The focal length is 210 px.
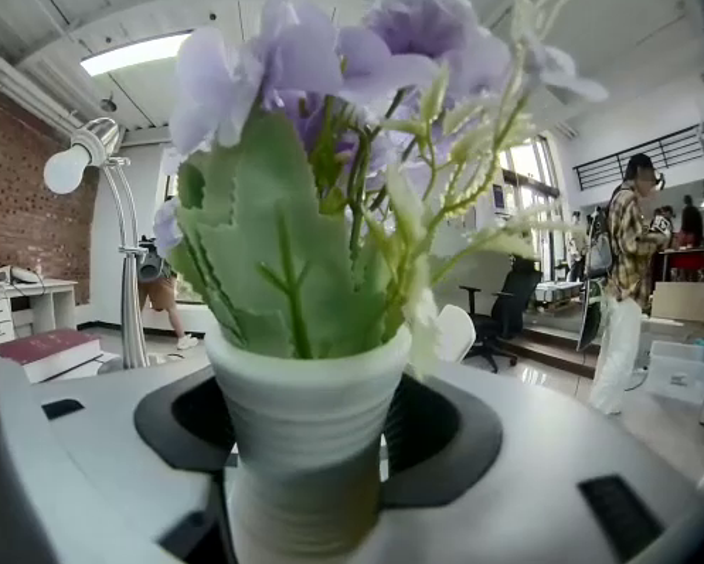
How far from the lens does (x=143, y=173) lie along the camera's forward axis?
71.92 inches

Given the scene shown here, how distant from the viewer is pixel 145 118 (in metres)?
1.452

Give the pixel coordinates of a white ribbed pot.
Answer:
(302, 438)

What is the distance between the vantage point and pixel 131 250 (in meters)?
0.247

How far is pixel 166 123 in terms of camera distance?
5.593 feet
